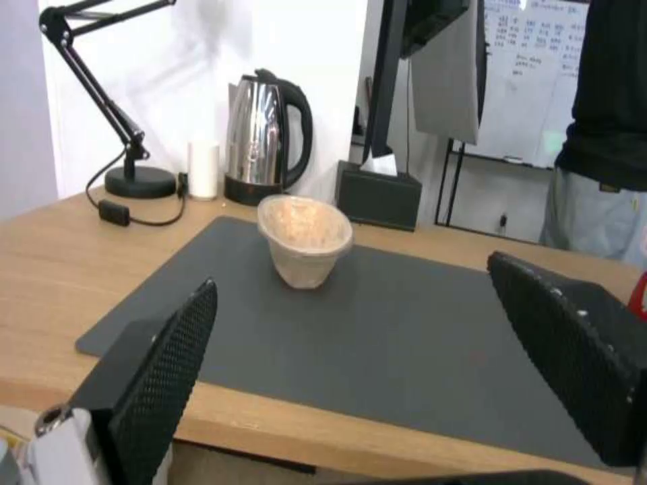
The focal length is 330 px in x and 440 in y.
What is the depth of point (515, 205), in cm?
298.2
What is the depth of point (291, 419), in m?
0.284
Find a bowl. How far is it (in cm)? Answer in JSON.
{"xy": [306, 231], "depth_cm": 57.9}
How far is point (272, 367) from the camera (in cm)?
33.5
